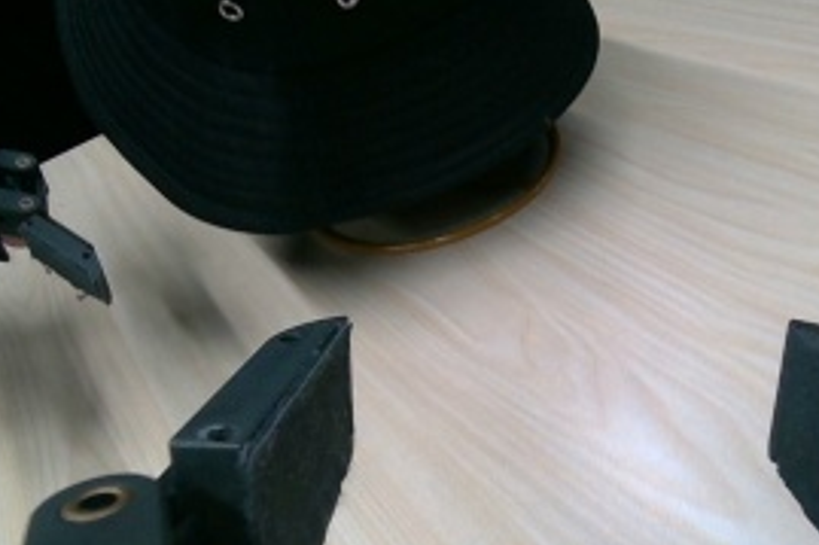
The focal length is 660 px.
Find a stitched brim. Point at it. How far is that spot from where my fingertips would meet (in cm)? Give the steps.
Where the fingertips would meet: at (550, 349), depth ≈ 11.2 cm
Stitched brim: at (302, 150), depth ≈ 27.1 cm
Ahead = object depth - fingertip depth = 27.1 - 11.2 = 15.9 cm
Right of the fingertips ≈ -8.9 cm
Down from the fingertips ≈ -7.2 cm
Distance = √(ahead² + right² + down²) = √(15.9² + (-8.9)² + (-7.2)²) = 19.6 cm
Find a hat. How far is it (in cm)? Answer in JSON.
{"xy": [312, 80], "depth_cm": 26.0}
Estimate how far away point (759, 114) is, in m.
0.365
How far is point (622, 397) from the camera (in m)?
0.251
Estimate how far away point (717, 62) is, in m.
0.419
